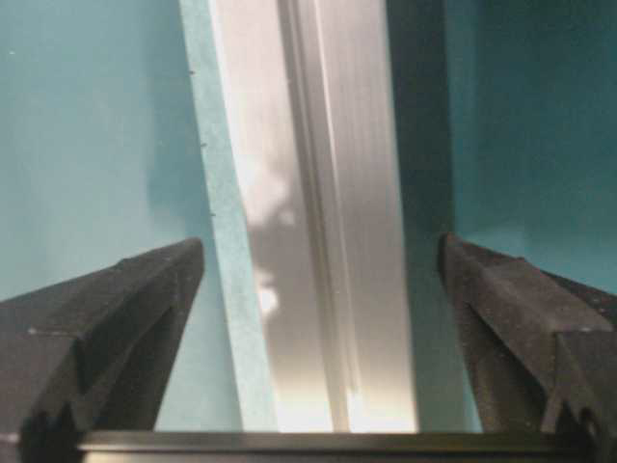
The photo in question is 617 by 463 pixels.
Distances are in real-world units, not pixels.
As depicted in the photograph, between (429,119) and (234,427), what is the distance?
11.0 centimetres

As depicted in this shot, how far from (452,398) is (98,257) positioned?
0.11 m

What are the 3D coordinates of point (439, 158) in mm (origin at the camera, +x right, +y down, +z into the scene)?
(35, -21, 164)

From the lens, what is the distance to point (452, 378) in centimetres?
18.5

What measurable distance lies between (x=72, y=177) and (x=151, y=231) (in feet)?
0.08

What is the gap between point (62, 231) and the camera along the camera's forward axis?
175 millimetres

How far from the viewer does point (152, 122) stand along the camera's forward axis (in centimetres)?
16.4

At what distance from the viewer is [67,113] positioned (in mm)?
163

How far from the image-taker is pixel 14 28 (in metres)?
0.16

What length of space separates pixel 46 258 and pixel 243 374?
6.6 cm

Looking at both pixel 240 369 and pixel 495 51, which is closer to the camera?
pixel 495 51

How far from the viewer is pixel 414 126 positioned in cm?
16.1

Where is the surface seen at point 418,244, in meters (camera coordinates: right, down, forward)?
(0.032, 0.001, 0.175)

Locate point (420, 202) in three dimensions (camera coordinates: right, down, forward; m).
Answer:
(0.031, -0.010, 0.167)

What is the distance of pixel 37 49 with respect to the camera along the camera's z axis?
15.8 centimetres

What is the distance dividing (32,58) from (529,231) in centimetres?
13.8

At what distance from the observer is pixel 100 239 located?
175mm

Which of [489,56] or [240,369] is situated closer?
[489,56]

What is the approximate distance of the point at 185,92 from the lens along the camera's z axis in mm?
161

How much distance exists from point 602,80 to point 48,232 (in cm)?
15.2
